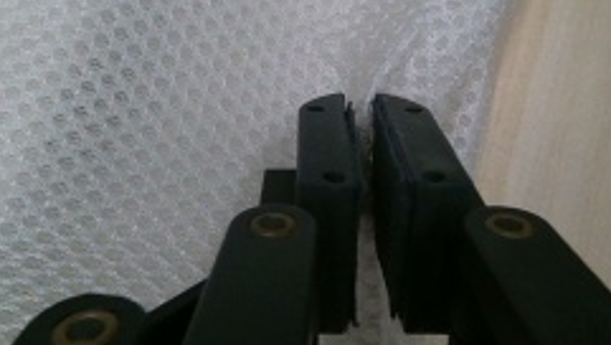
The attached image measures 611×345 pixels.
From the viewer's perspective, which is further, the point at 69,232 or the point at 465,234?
the point at 69,232

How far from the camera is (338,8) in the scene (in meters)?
0.12

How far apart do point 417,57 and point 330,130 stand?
2.4 centimetres

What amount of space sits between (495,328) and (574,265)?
0.01m

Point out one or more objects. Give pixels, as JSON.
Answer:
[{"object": "mesh", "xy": [168, 29]}]

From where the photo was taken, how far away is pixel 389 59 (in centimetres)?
10.3

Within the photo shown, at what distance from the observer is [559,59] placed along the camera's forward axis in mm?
123

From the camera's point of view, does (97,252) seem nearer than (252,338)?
No

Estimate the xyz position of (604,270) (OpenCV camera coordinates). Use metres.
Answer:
(0.064, 0.021, 0.117)

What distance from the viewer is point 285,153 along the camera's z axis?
104mm

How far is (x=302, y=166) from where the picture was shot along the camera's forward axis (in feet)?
0.28

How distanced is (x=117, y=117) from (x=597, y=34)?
10.9cm

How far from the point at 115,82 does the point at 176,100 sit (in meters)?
0.01

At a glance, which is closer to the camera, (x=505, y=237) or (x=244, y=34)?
(x=505, y=237)

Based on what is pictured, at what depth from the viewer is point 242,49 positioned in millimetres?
119

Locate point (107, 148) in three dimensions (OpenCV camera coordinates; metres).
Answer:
(-0.041, -0.005, 0.114)

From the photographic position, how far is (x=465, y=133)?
11.4 centimetres

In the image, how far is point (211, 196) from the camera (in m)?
0.11
